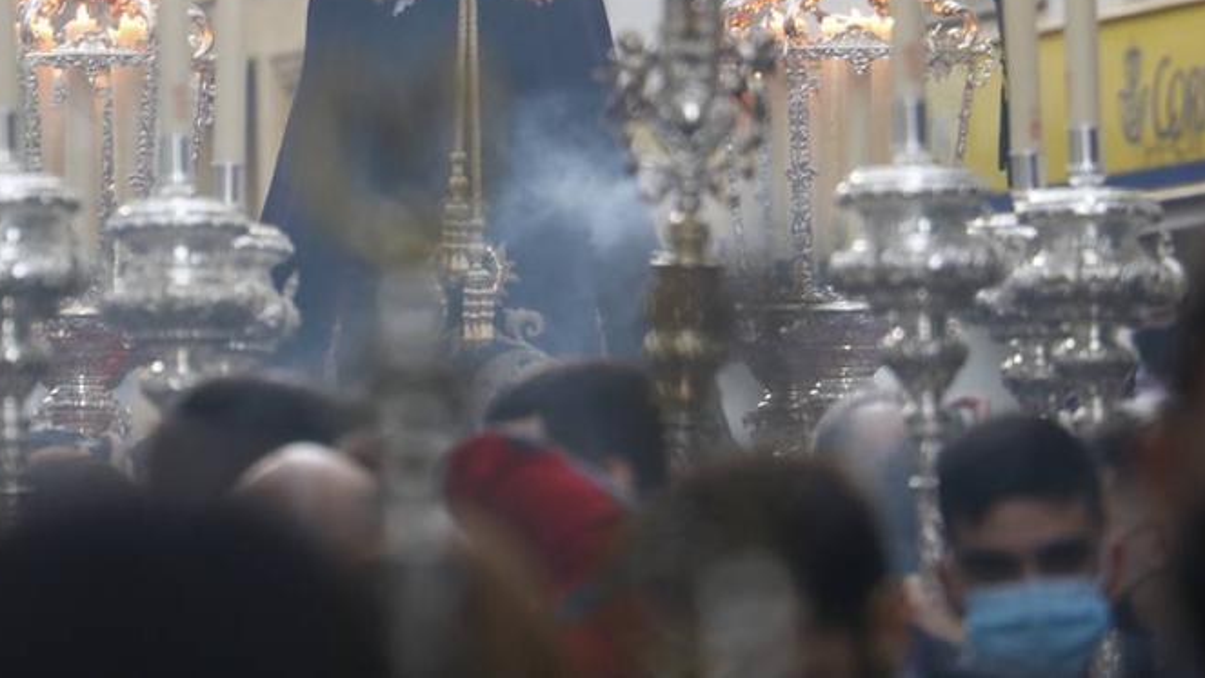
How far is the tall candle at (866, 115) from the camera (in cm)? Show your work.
Edge pixels: (870, 61), (870, 164)
Actual span ≈ 14.6 cm
Span in the image = 164 - 61 = 103 px
Focal length ≈ 11240 px
Distance = focal length × actual span / span in the image = 11240 × 14.6 / 103 = 1593.2 cm
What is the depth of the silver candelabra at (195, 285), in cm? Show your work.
Edge pixels: (175, 132), (175, 398)
Actual span ≈ 32.7 cm
Span in the image = 398 - 132 = 266 px
Distance = focal length × actual span / span in the image = 11240 × 32.7 / 266 = 1381.8 cm
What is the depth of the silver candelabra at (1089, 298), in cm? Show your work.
Edge pixels: (1081, 126), (1091, 431)
Actual span ≈ 37.2 cm
Span in the image = √((1091 - 1081)² + (431 - 126)²) = 305 px
Distance = focal length × actual span / span in the image = 11240 × 37.2 / 305 = 1370.9 cm
